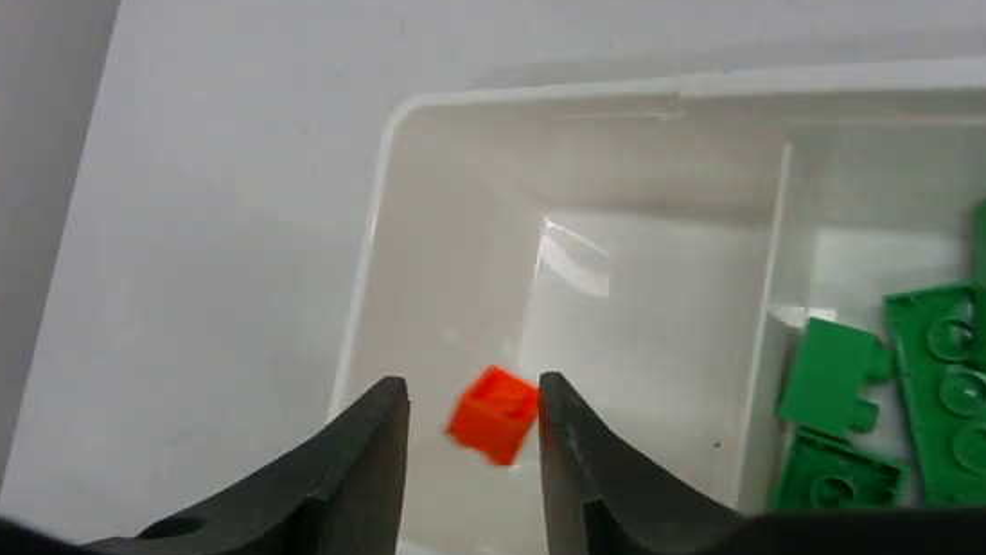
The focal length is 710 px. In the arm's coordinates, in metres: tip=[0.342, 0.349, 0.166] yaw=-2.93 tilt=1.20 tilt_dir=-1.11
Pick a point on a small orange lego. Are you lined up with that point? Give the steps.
Small orange lego: pixel (496, 414)
Going straight down, the gripper lands at: (486, 392)
Error right in the image: about 0.004 m
Error up in the image: about -0.005 m
Image right, in the arm's axes = (cos(yaw), sin(yaw)) = (cos(-2.93), sin(-2.93)) = (-0.978, -0.210)
Image up, in the arm's axes = (-sin(yaw), cos(yaw)) = (0.210, -0.978)
Move = error right * image right + error up * image up = 0.004 * (-0.978, -0.210) + (-0.005) * (0.210, -0.978) = (-0.005, 0.004) m
Goal = tip + move = (0.342, 0.349) + (-0.005, 0.004) = (0.337, 0.353) m
Distance to move = sqrt((-0.005)^2 + 0.004^2) = 0.006 m
Lined up (within 0.02 m)? 0.006 < 0.02, so yes
